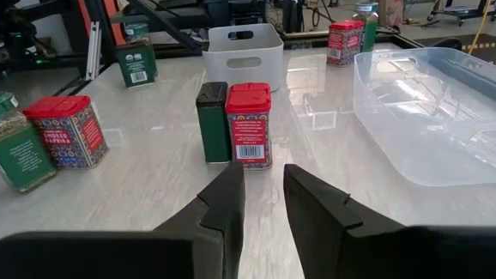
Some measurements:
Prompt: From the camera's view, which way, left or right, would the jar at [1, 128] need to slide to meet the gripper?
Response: Right.

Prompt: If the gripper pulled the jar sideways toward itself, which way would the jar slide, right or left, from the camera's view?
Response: Right.

